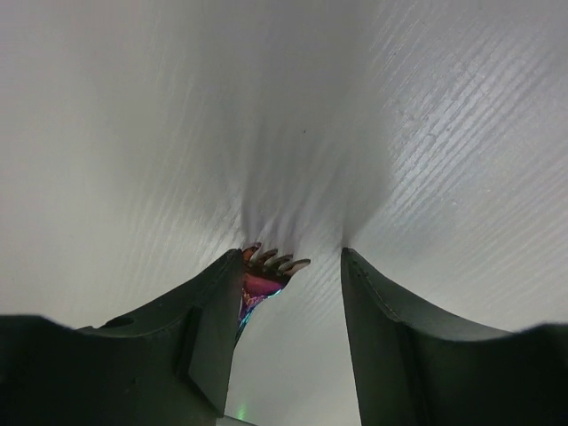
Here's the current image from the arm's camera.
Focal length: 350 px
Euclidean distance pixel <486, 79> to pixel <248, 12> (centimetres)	7.1
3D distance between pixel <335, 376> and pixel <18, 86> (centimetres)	21.9
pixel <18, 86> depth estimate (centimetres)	12.1
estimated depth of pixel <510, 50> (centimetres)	9.4
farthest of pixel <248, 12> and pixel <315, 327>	pixel <315, 327>
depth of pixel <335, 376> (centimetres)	22.1
